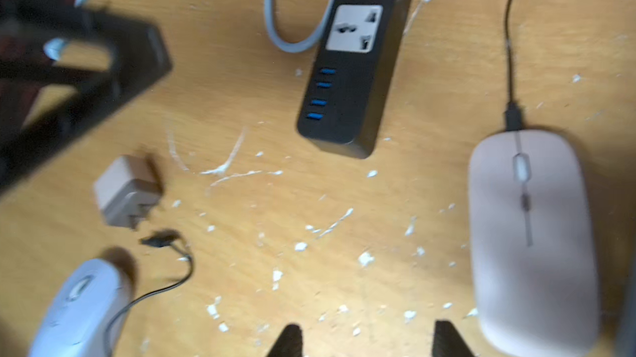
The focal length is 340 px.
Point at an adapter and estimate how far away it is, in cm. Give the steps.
Position in the image: (351, 77)
Endpoints: (328, 30), (398, 48)
Span in pixels = sqrt((398 - 328)^2 + (48 - 30)^2) = 72 px
True span ≈ 5.1 cm
Distance from the camera = focal length * true span / span in pixels = 340 * 5.1 / 72 = 24.1 cm
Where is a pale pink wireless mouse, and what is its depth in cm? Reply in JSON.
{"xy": [530, 226], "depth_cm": 17.5}
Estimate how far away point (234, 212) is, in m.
0.265
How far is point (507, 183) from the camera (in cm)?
18.5
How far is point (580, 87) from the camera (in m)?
0.200
